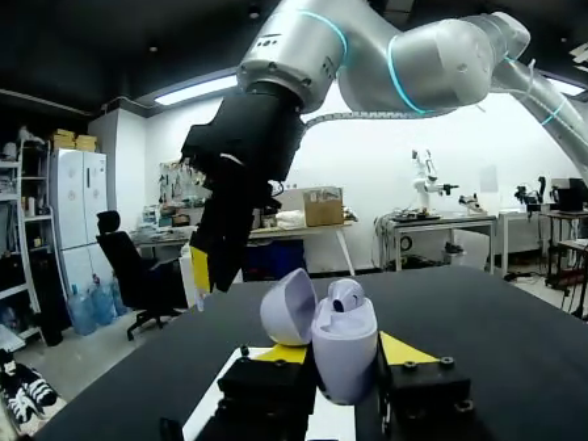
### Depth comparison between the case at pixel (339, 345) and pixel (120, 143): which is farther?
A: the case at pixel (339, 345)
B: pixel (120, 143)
B

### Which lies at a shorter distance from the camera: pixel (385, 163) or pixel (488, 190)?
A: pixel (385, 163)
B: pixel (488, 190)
B

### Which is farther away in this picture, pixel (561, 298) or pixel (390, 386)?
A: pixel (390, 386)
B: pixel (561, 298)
B

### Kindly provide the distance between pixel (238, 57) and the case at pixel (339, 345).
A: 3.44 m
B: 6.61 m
A

